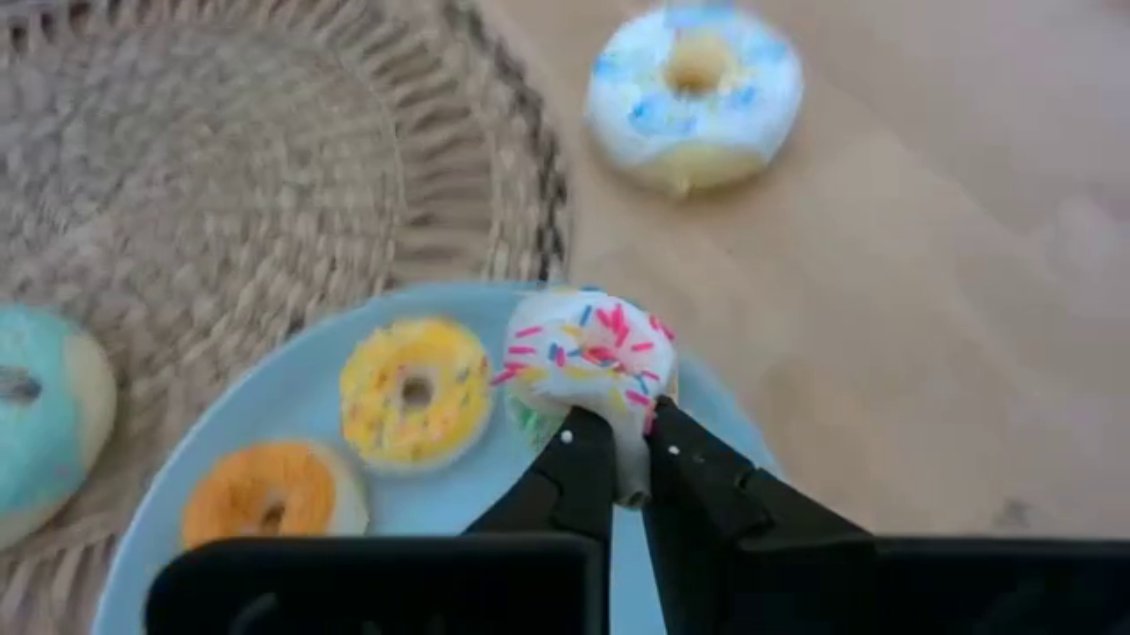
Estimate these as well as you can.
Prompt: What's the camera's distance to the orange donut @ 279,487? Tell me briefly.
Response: 6.4 in, roughly.

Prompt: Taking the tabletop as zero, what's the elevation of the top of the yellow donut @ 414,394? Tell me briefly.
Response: Its top is 1.0 in up.

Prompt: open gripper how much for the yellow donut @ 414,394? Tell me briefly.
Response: Something like 1.9 in.

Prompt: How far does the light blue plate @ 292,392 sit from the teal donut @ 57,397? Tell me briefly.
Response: That's roughly 2.7 in.

